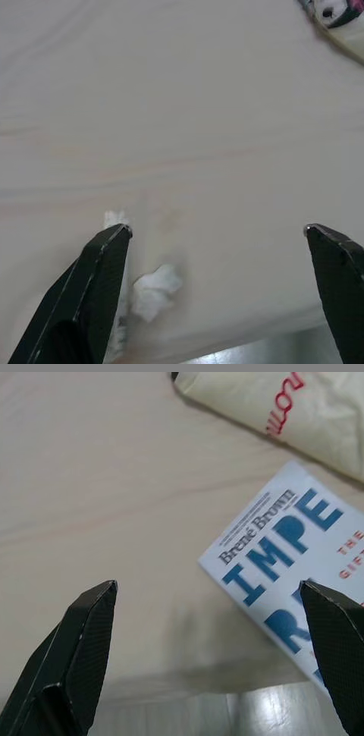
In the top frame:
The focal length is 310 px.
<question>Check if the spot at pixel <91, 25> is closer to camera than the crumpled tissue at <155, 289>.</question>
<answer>nope</answer>
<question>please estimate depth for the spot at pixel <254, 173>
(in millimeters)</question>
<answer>388 millimeters or so.</answer>
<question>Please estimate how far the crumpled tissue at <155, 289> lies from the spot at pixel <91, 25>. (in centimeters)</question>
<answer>My estimate is 39.9 centimeters.</answer>
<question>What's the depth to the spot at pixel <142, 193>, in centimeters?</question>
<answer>Looks like 36.5 centimeters.</answer>
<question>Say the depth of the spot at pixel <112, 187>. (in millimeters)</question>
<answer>The camera is 366 millimeters from the spot at pixel <112, 187>.</answer>
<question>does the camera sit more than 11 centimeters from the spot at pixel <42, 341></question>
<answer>nope</answer>
